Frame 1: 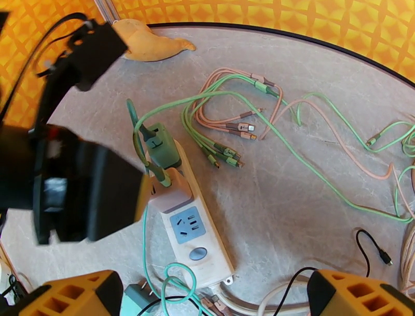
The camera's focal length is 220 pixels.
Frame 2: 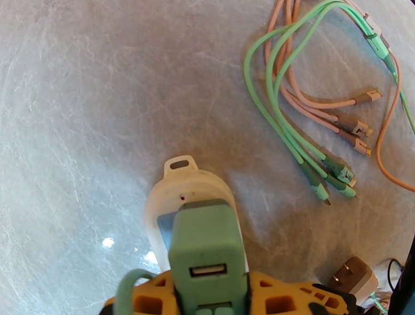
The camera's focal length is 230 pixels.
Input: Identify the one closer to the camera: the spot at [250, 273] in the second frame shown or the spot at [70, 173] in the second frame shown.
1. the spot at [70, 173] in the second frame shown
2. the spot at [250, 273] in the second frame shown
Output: 2.
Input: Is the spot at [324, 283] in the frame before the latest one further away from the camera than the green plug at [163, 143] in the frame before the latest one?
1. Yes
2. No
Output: 2.
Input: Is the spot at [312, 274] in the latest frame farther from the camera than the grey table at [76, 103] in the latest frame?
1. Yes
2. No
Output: 1.
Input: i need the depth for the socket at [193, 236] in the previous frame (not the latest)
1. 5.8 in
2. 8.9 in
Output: 2.
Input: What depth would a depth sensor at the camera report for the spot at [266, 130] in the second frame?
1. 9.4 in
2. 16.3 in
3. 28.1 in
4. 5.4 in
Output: 4.
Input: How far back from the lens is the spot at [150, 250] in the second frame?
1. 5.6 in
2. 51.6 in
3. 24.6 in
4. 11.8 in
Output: 1.
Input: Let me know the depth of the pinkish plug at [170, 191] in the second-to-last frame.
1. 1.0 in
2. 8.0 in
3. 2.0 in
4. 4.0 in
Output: 2.
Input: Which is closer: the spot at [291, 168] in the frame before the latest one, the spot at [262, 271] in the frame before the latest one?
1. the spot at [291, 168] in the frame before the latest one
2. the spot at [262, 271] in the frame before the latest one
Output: 2.
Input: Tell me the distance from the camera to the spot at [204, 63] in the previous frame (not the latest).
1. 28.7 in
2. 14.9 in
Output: 2.
